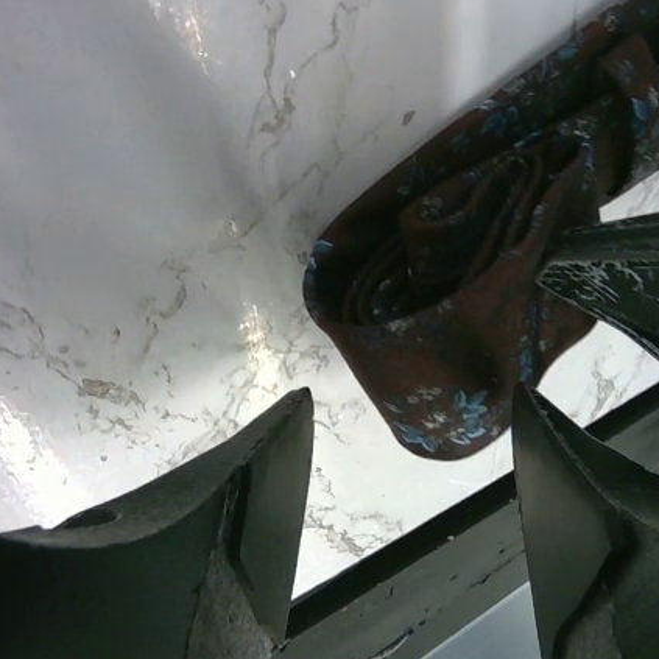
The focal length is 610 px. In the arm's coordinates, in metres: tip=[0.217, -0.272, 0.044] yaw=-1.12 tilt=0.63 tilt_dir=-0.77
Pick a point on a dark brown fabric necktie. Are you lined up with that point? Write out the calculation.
Dark brown fabric necktie: pixel (421, 288)
Spot straight below the gripper: (412, 403)
Gap right in the picture ≈ 0.011 m
Gap up in the picture ≈ 0.023 m
Picture right, in the arm's axes = (cos(yaw), sin(yaw)) = (cos(-1.12), sin(-1.12)) = (0.436, -0.900)
Picture up, in the arm's axes = (-sin(yaw), cos(yaw)) = (0.900, 0.436)
Move = gap right * picture right + gap up * picture up = 0.011 * (0.436, -0.900) + 0.023 * (0.900, 0.436) = (0.025, 0.000) m
New position = tip + move = (0.217, -0.272) + (0.025, 0.000) = (0.242, -0.272) m
Distance to move = sqrt(0.025^2 + 0.000^2) = 0.025 m
Lined up (within 0.02 m)? 0.025 >= 0.02, so no
